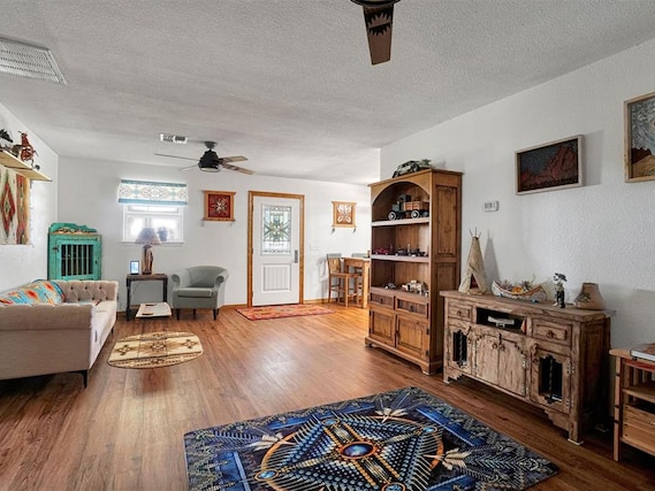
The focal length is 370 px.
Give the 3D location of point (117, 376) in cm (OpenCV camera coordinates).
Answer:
(-198, 124, 353)

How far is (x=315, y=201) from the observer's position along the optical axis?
309 inches

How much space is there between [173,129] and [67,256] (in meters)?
3.05

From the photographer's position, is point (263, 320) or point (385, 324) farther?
point (263, 320)

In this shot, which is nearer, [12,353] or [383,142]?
[12,353]

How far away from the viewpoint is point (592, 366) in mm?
2446

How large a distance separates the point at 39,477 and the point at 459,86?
12.8 ft

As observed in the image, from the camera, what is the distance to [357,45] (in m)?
2.50

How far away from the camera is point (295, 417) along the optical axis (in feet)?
8.78

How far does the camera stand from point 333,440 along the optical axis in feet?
7.73

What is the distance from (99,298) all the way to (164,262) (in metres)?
1.75

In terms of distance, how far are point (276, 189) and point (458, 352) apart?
5.14 metres

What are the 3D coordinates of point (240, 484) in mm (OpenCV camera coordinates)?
(-455, 1251, 1934)

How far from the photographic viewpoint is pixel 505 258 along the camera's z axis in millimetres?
3345

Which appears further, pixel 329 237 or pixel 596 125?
pixel 329 237

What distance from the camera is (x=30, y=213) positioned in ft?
15.1

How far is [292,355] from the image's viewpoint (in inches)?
165

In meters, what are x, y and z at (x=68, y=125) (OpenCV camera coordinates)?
(-3.02, -1.40, 4.38)

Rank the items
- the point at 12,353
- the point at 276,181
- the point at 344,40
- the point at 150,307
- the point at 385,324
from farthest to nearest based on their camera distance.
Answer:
the point at 276,181, the point at 150,307, the point at 385,324, the point at 12,353, the point at 344,40

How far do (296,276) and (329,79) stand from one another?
16.7 feet

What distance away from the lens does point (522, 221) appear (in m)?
3.20

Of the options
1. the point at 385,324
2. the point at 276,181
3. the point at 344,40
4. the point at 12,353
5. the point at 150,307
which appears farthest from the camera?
the point at 276,181

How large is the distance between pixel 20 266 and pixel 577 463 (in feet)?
18.5
